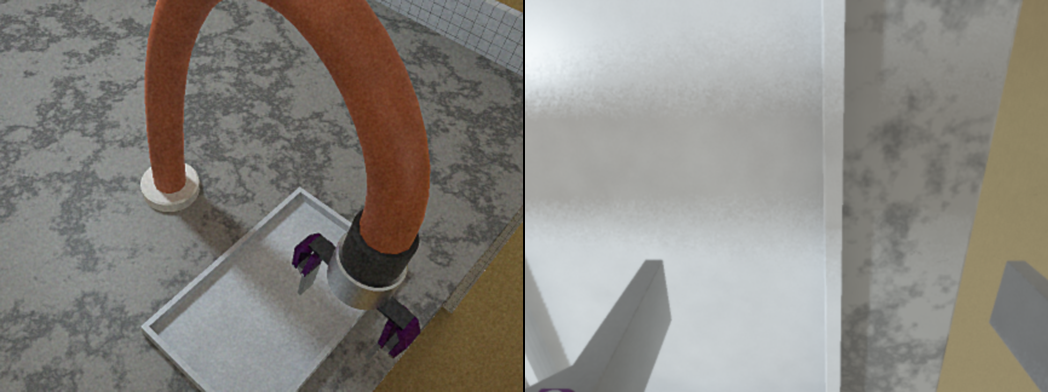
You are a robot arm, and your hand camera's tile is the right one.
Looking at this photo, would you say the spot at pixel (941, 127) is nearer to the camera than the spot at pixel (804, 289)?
yep
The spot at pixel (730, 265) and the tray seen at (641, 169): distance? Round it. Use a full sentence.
Measured in 3D, the distance from the spot at pixel (730, 265) to the tray seen at (641, 169) is 0.07 m.
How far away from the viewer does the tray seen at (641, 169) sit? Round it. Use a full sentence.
The tray seen at (641, 169) is at a depth of 0.18 m.
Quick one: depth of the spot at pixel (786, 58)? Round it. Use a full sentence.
Relative to the camera, the spot at pixel (786, 58) sits at a depth of 0.15 m.
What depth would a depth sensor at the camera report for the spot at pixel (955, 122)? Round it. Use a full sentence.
The spot at pixel (955, 122) sits 0.17 m from the camera.
